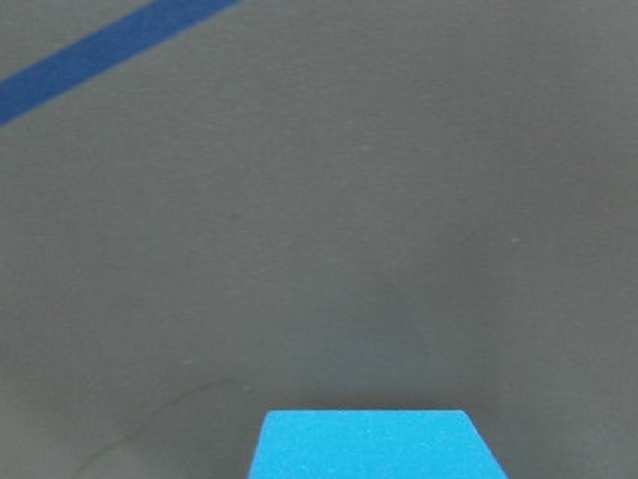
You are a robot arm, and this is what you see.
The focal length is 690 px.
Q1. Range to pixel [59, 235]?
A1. About 18.8 cm from the camera.

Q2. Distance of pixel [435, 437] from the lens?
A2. It's about 14.9 cm away.

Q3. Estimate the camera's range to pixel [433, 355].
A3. Close to 18.9 cm.

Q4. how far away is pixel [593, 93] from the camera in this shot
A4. About 18.2 cm.

